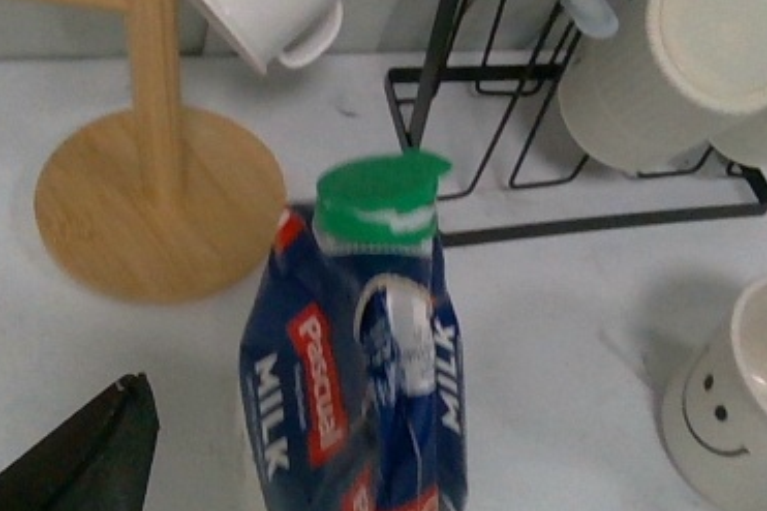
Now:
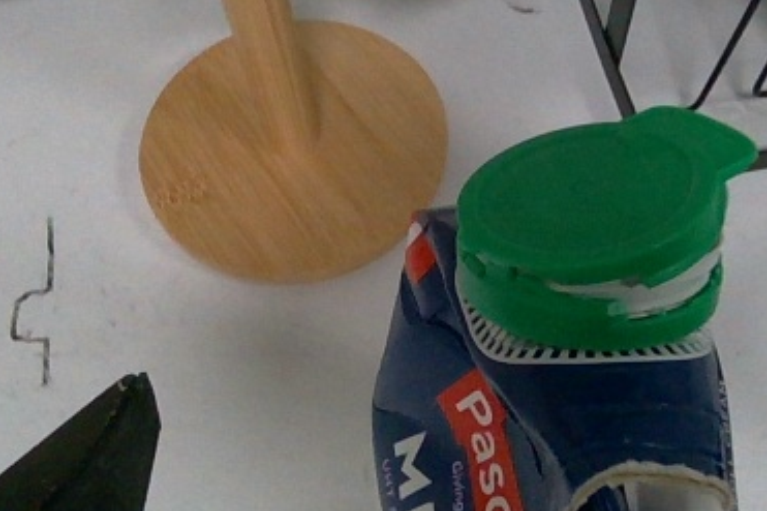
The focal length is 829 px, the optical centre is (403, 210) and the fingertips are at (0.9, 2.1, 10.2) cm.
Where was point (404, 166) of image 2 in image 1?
[251, 221]
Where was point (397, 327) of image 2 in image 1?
[265, 285]
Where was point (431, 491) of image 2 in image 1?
[279, 385]
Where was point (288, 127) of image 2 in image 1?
[165, 183]
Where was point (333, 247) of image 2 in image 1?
[193, 277]
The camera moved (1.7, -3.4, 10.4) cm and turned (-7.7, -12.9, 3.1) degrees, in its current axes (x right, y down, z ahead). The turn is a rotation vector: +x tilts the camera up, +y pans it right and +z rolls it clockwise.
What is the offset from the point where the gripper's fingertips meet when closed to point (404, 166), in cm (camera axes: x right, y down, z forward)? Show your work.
Match in image 1: (251, 221)
Lens distortion: small
Without the rotation = (251, 221) rotated by (7.7, 12.9, -3.1) degrees = (437, 112)
Disparity in y = 112 − 166 = -54 px
Pixels from centre = 112 − 210 = -98 px
Depth = (focal length × move down − pixels from centre × move ahead) ÷ disparity = (829 × (-3.4) − (-98) × 10.4) ÷ (-54) = (-2818.6 − (-1019.2)) ÷ (-54) = -1799.4 ÷ (-54) = 33.3 cm
Right of the camera = (x − centre x) × depth ÷ focal length = (404 − 403) × 33.3 ÷ 829 = 0.0 cm
Down from the camera = (y − centre y) × depth ÷ focal length = (166 − 210) × 33.3 ÷ 829 = -1.8 cm
Offset = (right, down, depth) − fingertips = (0.0, -1.8, 33.3) − (0.9, 2.1, 10.2) = (-0.9, -3.9, 23.1) cm
Between the fingers? no
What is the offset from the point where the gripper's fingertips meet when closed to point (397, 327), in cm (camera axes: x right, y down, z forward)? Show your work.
Match in image 1: (265, 285)
Lens distortion: small
Without the rotation = (265, 285) rotated by (7.7, 12.9, -3.1) degrees = (454, 175)
Disparity in y = 175 − 327 = -152 px
Pixels from centre = 175 − 210 = -35 px
Depth = (focal length × move down − pixels from centre × move ahead) ÷ disparity = (829 × (-3.4) − (-35) × 10.4) ÷ (-152) = (-2818.6 − (-364)) ÷ (-152) = -2454.6 ÷ (-152) = 16.1 cm
Right of the camera = (x − centre x) × depth ÷ focal length = (397 − 403) × 16.1 ÷ 829 = -0.1 cm
Down from the camera = (y − centre y) × depth ÷ focal length = (327 − 210) × 16.1 ÷ 829 = 2.3 cm
Offset = (right, down, depth) − fingertips = (-0.1, 2.3, 16.1) − (0.9, 2.1, 10.2) = (-1.0, 0.2, 5.9) cm
Between the fingers? no
